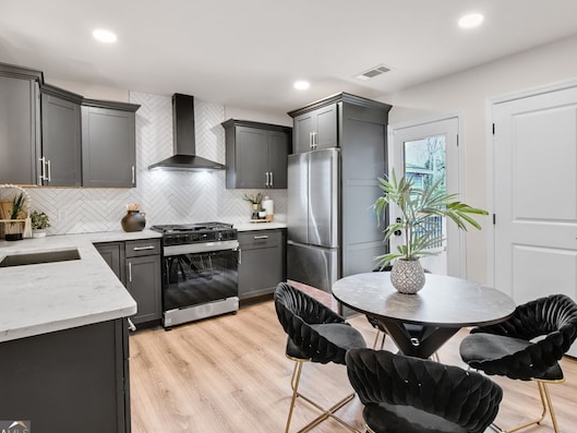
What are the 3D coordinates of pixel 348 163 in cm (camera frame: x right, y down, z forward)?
(66, -59, 365)

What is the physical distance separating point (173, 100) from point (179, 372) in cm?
301

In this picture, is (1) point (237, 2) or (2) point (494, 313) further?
(1) point (237, 2)

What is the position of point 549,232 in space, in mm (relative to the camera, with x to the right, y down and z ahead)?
(2137, 133, 2641)

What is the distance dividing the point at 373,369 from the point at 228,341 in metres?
2.27

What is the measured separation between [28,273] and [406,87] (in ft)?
12.1

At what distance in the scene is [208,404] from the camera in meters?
2.24

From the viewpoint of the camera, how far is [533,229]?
2724 mm

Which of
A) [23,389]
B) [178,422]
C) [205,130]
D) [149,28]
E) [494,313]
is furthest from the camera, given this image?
[205,130]

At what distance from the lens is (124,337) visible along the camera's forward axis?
1.31m

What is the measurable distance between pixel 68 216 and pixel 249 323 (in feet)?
7.27

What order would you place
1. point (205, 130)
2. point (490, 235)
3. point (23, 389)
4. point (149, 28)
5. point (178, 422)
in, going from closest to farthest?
point (23, 389) < point (178, 422) < point (149, 28) < point (490, 235) < point (205, 130)

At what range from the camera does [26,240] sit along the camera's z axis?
3.19m

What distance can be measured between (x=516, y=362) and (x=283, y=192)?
398 centimetres

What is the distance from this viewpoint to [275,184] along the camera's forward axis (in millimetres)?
4725

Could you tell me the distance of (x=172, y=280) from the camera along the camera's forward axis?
356 cm

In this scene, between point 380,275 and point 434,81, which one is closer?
point 380,275

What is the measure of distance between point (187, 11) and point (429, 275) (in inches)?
95.1

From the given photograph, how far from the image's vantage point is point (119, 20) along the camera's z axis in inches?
94.2

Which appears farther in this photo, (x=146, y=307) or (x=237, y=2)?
(x=146, y=307)

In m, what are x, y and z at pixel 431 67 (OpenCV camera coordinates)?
(1.36, -1.42, 3.11)

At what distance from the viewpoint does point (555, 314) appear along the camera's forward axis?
5.71 ft

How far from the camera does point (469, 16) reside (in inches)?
87.7
